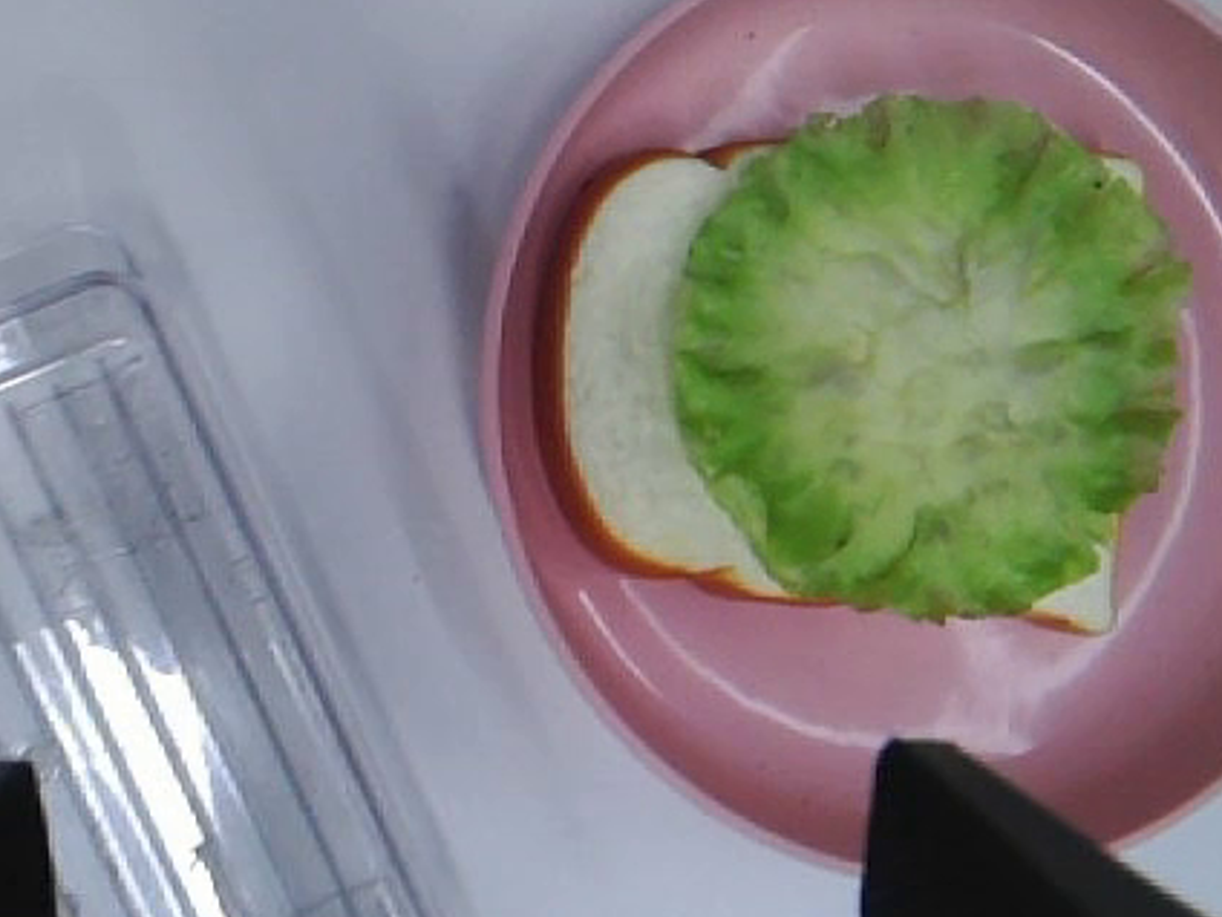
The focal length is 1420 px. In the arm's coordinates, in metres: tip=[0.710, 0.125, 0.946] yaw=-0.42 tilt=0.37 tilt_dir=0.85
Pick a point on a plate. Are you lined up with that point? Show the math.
Plate: pixel (765, 705)
Going straight down, the gripper lands at: (329, 604)
Offset right in the picture ≈ 0.102 m
Offset up in the picture ≈ -0.022 m
Picture right, in the arm's axes = (cos(yaw), sin(yaw)) = (cos(-0.42), sin(-0.42)) = (0.913, -0.408)
Picture up, in the arm's axes = (-sin(yaw), cos(yaw)) = (0.408, 0.913)
Move = offset right × picture right + offset up × picture up = 0.102 × (0.913, -0.408) + (-0.022) × (0.408, 0.913) = (0.084, -0.062) m
Goal = tip + move = (0.710, 0.125) + (0.084, -0.062) = (0.794, 0.063) m
Length of the move = √(0.084² + (-0.062)²) = 0.104 m
Lined up (within 0.02 m)? 0.104 ≥ 0.02, so no
